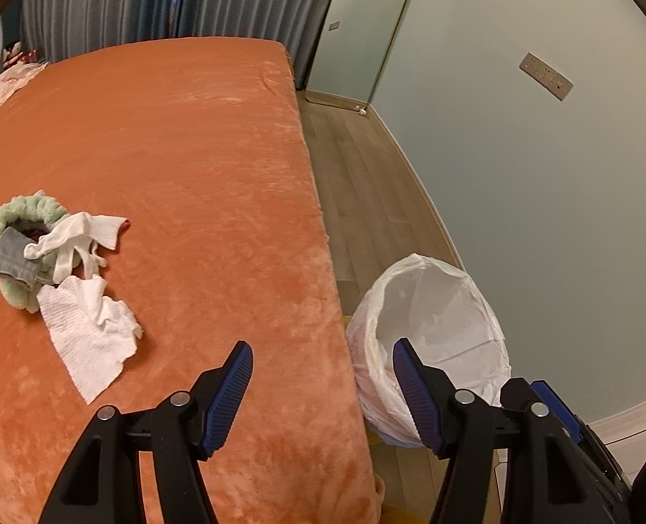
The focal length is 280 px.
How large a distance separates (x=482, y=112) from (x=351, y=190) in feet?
2.385

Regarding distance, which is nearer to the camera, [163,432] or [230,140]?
[163,432]

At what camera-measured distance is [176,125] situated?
0.453 metres

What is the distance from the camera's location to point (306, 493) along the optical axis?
20.2 centimetres

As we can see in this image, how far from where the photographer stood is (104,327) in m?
0.224

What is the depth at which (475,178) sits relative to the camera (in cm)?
101.9

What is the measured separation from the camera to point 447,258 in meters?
1.173

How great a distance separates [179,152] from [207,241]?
0.700ft

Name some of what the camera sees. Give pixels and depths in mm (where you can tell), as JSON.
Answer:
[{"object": "white paper towel", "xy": [89, 334], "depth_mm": 217}, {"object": "green fuzzy ring", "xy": [16, 210]}, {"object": "orange bed", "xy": [186, 183], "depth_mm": 379}, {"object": "white cloth", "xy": [78, 240]}]

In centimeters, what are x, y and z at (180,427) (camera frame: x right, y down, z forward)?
(-4.2, 4.9, 6.3)

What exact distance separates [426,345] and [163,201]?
52.1 cm

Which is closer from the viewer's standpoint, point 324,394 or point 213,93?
point 324,394

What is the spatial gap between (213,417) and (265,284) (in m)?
0.256

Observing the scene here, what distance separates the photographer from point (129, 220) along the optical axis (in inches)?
12.46

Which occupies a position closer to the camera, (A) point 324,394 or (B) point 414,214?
(A) point 324,394

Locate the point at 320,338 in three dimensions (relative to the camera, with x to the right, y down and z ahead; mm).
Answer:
(-3, 89, 310)

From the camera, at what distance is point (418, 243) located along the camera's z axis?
120.6cm

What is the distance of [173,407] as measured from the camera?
7.0cm
